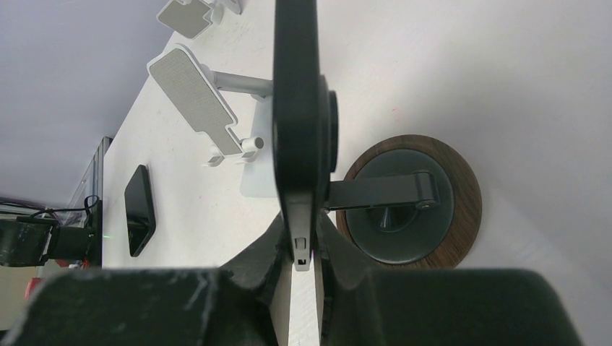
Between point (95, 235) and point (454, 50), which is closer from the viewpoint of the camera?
point (454, 50)

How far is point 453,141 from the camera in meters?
0.190

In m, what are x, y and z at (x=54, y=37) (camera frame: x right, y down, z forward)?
(-0.508, -0.275, 0.628)

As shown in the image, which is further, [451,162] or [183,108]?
[183,108]

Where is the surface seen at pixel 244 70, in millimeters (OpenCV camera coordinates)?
(-76, -127, 386)

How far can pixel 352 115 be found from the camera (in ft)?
0.819

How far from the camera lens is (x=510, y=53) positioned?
0.181 m

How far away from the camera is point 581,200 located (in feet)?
0.470

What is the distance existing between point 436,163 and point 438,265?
5.8 cm

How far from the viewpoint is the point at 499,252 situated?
15.9 centimetres

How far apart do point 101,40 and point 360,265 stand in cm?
80.1

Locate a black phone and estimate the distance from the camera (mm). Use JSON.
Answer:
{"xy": [296, 107], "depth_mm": 55}

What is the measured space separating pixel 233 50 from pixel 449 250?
373 mm

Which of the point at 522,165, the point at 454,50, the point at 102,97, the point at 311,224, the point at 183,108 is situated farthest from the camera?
the point at 102,97

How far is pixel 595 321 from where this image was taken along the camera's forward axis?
5.15 inches

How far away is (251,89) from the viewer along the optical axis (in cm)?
28.5

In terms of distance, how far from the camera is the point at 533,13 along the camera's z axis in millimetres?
179

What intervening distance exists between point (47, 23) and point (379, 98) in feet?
2.348
